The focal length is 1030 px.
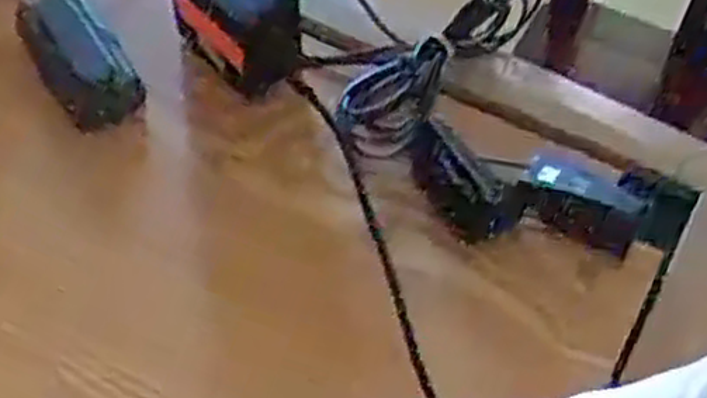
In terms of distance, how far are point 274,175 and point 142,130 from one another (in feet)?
0.30

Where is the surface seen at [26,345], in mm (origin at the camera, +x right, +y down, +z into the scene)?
(-177, 79, 558)

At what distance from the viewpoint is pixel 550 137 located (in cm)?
63.7

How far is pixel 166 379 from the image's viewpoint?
0.55 m

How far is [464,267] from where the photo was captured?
569 mm

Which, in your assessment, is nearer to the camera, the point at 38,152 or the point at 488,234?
the point at 488,234

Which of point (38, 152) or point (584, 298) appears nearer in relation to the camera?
point (584, 298)

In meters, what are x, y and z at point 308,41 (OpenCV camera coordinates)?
(-0.029, -0.102, 0.667)

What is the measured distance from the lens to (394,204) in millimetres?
592

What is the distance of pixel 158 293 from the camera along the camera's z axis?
58.2 centimetres

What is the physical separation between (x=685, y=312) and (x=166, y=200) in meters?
0.32

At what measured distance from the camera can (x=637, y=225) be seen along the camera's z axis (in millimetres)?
579

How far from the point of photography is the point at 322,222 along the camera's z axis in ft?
1.95

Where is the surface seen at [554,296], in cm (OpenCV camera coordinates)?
(11.1, 5.4, 57.2)

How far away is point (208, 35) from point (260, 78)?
41 millimetres

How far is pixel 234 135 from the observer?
62.8 cm

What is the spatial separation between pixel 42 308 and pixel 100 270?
0.04 meters

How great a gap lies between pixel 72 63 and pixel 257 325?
216mm

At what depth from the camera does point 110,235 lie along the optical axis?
0.60 metres
